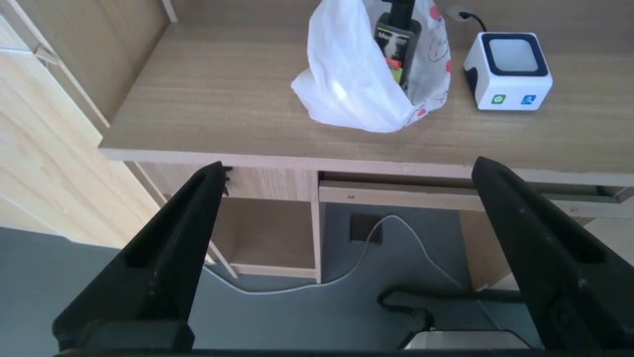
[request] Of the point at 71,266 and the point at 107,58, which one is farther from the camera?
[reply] point at 71,266
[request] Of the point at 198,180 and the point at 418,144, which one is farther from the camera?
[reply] point at 418,144
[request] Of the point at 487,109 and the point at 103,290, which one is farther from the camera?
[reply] point at 487,109
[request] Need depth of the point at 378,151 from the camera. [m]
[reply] 0.457
